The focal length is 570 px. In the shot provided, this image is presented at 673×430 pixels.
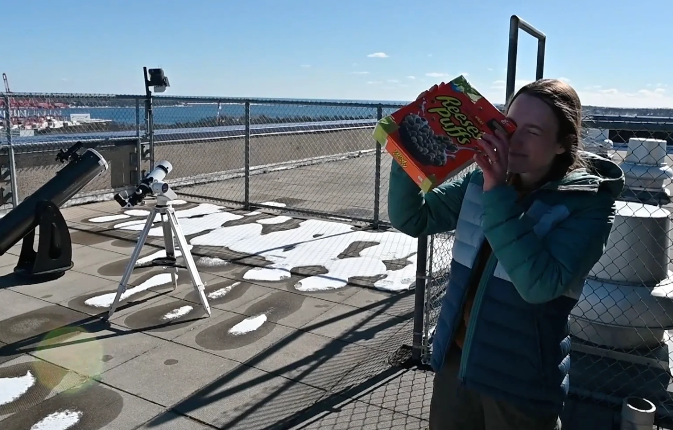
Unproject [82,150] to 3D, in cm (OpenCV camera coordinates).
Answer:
(-389, -98, 871)

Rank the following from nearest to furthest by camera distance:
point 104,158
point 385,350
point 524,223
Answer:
point 524,223 → point 385,350 → point 104,158

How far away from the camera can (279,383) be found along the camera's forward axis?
12.8 ft

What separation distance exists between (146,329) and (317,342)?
57.1 inches

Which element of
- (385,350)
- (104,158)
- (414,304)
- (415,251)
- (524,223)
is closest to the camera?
(524,223)

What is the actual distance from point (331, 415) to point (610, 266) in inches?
94.4

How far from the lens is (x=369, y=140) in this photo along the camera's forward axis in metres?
17.7

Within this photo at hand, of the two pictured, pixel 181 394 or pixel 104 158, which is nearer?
pixel 181 394

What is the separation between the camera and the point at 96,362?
416 centimetres

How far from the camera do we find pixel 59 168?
361 inches

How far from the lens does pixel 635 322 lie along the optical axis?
4133mm

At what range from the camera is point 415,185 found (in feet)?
6.90

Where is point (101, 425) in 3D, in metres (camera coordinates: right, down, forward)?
(-1.39, 1.25, 3.37)

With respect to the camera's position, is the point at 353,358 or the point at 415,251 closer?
the point at 353,358

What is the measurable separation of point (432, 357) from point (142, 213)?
25.3 feet

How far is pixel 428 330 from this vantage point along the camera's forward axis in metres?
4.31

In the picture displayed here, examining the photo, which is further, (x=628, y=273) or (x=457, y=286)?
(x=628, y=273)

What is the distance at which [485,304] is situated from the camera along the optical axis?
186cm

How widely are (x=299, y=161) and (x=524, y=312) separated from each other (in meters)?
13.6

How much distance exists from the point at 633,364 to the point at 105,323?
4.22 m

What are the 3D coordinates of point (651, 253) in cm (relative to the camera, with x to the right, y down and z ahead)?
(236, 29, 427)

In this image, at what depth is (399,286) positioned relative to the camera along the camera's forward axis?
19.6 ft

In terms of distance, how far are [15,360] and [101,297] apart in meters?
1.32
